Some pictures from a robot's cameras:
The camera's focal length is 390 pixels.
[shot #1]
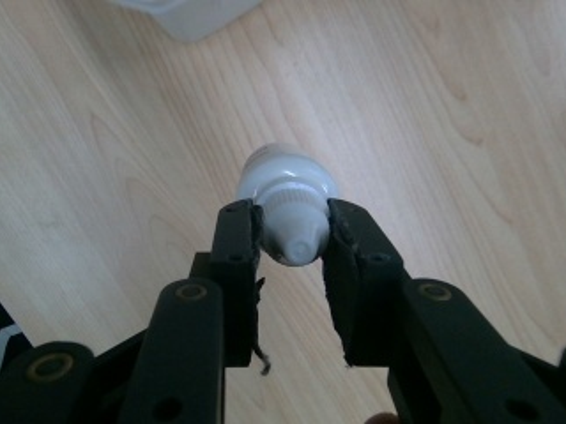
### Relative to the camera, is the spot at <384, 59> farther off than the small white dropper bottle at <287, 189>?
Yes.

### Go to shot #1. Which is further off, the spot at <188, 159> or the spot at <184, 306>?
The spot at <188, 159>.

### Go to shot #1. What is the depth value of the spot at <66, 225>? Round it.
25 cm.

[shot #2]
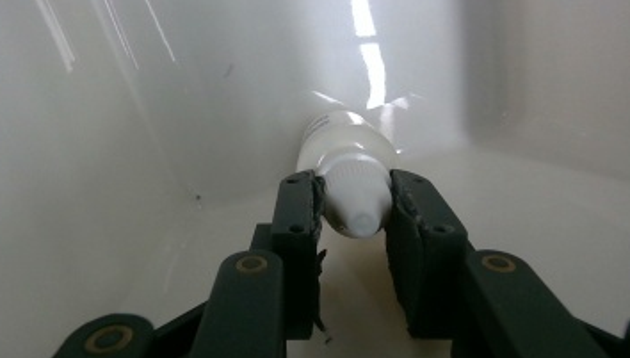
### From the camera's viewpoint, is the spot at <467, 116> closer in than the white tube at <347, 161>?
No.

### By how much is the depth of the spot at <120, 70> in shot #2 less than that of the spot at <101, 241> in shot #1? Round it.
11 cm.

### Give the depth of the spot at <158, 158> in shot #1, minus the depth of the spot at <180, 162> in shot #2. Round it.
8 cm.

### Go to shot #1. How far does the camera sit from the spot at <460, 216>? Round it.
28 cm.

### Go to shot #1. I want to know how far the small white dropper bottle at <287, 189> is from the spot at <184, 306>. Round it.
5 cm.

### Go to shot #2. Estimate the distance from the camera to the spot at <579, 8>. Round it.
13 cm.

